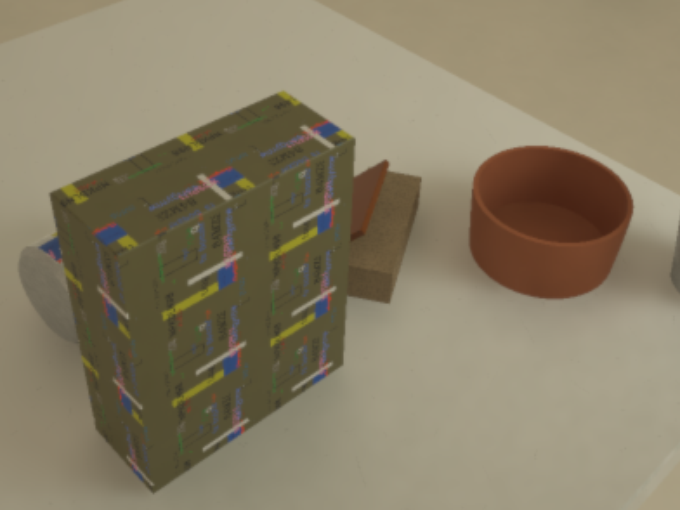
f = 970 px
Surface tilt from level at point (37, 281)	90 degrees
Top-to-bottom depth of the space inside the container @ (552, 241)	5.2 cm
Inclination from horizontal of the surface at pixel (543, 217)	0 degrees
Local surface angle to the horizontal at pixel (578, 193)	85 degrees
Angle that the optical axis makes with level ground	42 degrees
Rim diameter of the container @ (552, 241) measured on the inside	11.2 cm
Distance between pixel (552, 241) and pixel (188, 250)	29.3 cm
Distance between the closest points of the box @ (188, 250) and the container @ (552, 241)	13.8 cm
